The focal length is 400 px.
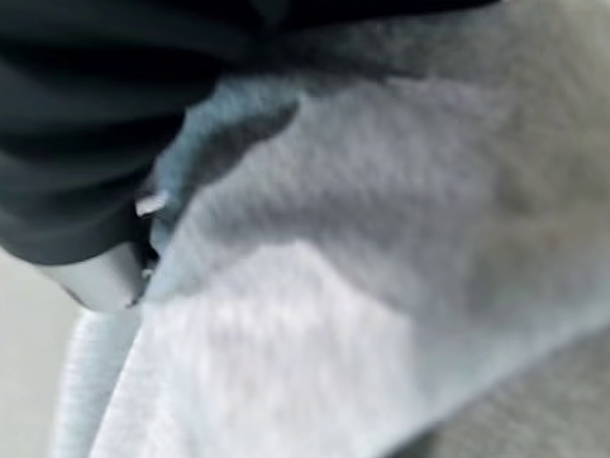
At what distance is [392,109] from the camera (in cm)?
11.4

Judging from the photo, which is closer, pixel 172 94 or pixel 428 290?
pixel 172 94

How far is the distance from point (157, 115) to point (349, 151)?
0.057 meters

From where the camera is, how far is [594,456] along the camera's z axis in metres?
0.112

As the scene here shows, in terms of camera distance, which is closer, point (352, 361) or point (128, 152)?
point (128, 152)

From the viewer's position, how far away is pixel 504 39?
11.7 cm

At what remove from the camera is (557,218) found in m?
0.101

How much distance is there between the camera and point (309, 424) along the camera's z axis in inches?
3.83

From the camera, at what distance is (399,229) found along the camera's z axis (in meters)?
0.105

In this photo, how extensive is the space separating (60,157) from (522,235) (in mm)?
99

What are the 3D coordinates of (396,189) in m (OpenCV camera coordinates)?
(0.024, -0.010, 0.108)

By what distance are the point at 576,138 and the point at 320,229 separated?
0.068 metres

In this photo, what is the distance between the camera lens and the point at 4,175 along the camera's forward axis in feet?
0.206

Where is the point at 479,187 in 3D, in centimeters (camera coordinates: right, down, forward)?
(4.3, -1.0, 10.3)

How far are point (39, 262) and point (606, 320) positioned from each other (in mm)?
130

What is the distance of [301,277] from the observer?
109mm

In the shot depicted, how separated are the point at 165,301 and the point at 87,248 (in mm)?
31

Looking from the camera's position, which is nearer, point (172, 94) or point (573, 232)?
point (172, 94)

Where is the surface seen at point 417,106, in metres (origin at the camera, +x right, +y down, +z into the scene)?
(0.030, -0.033, 0.114)

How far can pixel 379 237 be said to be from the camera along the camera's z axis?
0.349ft
